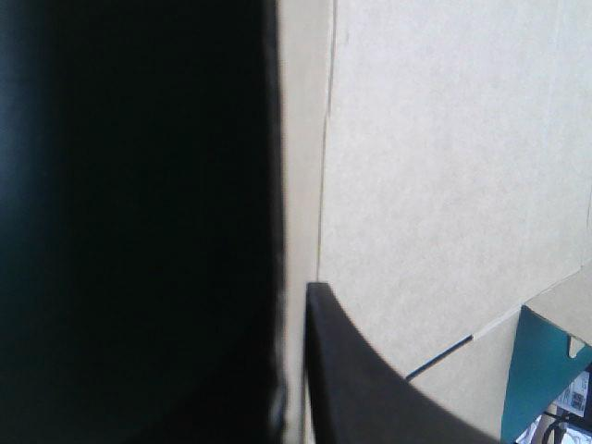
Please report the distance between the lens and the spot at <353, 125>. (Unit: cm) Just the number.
15.1
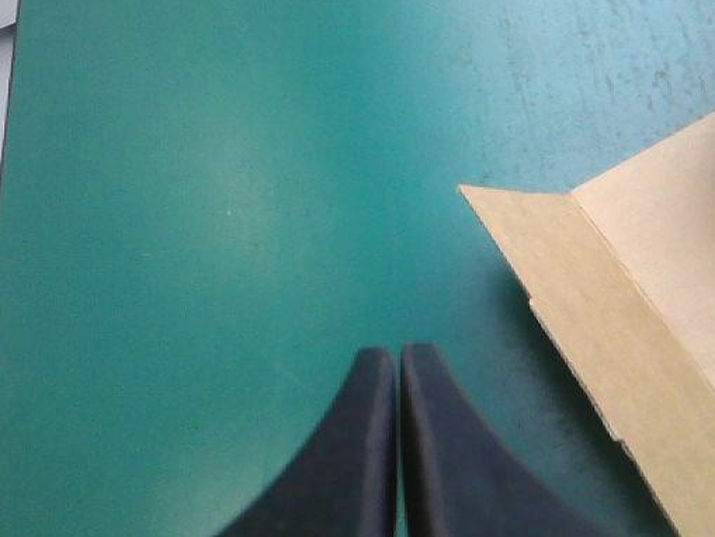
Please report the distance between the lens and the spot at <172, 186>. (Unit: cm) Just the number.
43.9
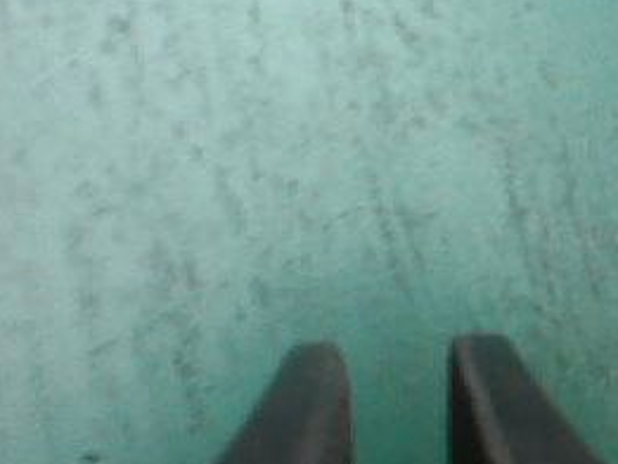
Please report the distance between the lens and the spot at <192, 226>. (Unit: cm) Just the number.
25.3
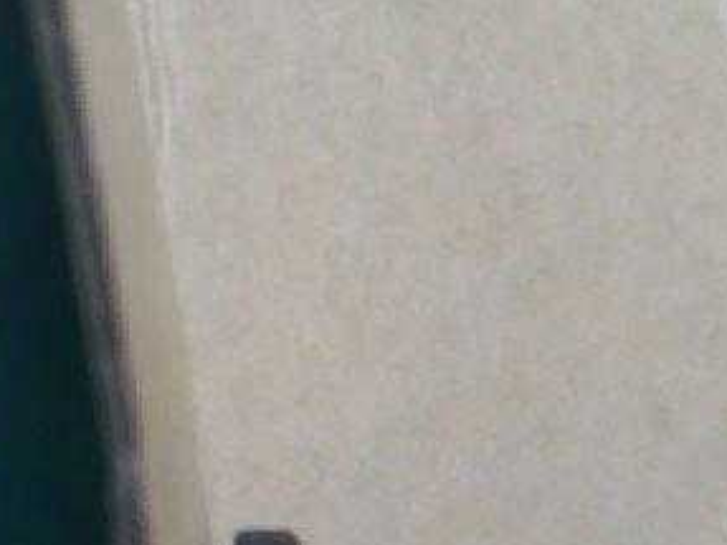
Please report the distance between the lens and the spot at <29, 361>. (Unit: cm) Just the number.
23.9
